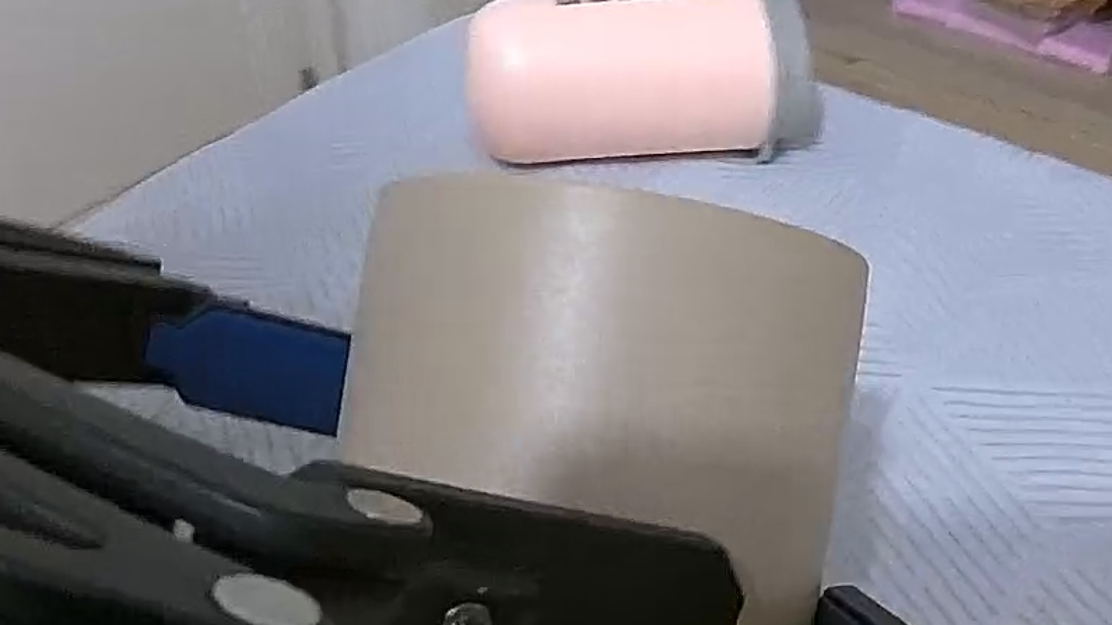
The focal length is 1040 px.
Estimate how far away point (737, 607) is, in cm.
10.9
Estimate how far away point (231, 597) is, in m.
0.07
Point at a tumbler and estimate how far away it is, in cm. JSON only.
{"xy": [610, 382], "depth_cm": 11.1}
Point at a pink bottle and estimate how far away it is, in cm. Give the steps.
Pixel: (638, 74)
Edge pixels: (464, 78), (811, 68)
Size in the image = √((811 − 464)² + (78 − 68)²) = 347 px
Physical size ≈ 11.6 cm
Depth = focal length × physical size ÷ size in the image = 1040 × 11.6 ÷ 347 = 34.8 cm
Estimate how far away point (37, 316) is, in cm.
14.5
